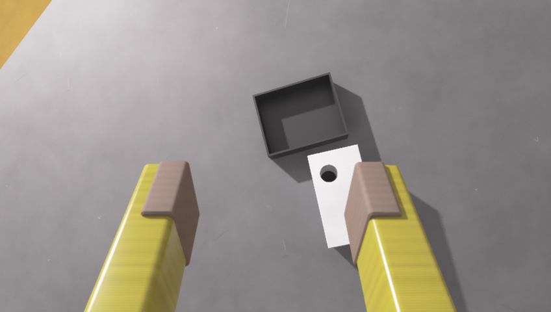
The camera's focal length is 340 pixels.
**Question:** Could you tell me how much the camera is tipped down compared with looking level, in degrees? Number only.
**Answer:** 78

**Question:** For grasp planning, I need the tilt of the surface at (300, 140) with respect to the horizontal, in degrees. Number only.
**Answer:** 0

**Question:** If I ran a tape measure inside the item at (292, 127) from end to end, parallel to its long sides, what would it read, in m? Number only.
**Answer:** 0.08

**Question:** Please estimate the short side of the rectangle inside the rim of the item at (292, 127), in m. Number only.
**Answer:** 0.06

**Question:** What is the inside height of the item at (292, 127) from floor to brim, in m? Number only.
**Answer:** 0.02

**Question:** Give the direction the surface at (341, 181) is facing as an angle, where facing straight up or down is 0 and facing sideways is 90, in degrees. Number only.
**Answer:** 0

